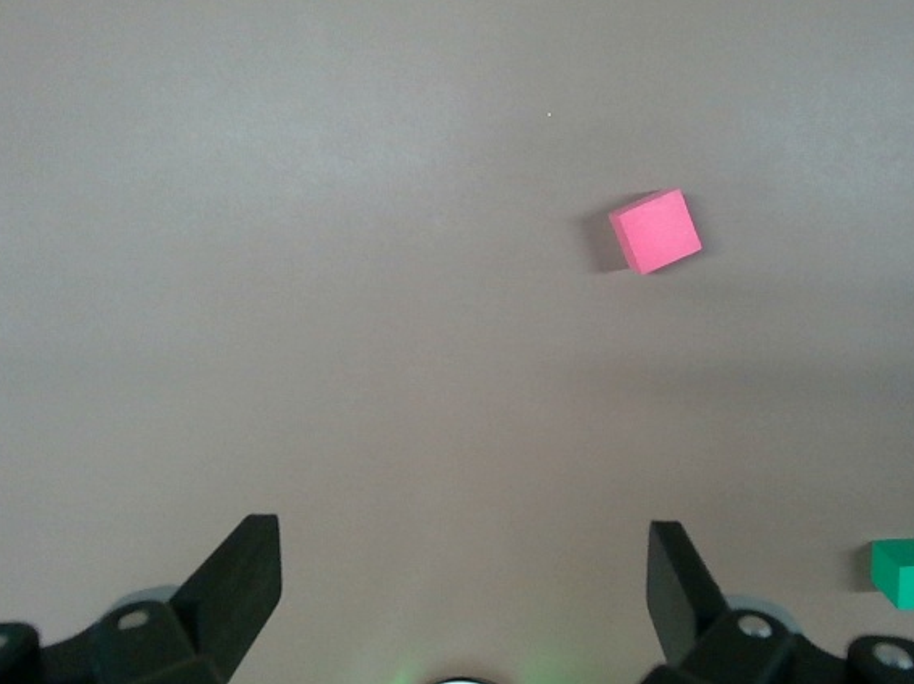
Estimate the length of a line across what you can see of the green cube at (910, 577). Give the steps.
Real size ≈ 7.0 cm
Edges: (910, 539), (910, 608)
Size in pixels = 608 - 539 = 69 px
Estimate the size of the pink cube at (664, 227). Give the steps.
Real size ≈ 6.6 cm
Edges: (620, 245), (689, 218)
Size in pixels = √((689 - 620)² + (245 - 218)²) = 74 px
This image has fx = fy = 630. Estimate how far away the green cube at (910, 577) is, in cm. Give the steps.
Distance from the camera = focal length × real size / size in pixels = 630 × 7.0 / 69 = 63.9 cm
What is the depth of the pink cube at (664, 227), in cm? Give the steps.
Distance from the camera = focal length × real size / size in pixels = 630 × 6.6 / 74 = 56.2 cm
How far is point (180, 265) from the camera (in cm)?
63.5
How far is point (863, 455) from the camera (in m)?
0.660
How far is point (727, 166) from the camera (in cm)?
60.8
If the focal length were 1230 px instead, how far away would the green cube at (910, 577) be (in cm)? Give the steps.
Distance from the camera = focal length × real size / size in pixels = 1230 × 7.0 / 69 = 124.8 cm
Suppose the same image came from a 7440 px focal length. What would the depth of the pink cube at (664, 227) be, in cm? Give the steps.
Distance from the camera = focal length × real size / size in pixels = 7440 × 6.6 / 74 = 663.6 cm
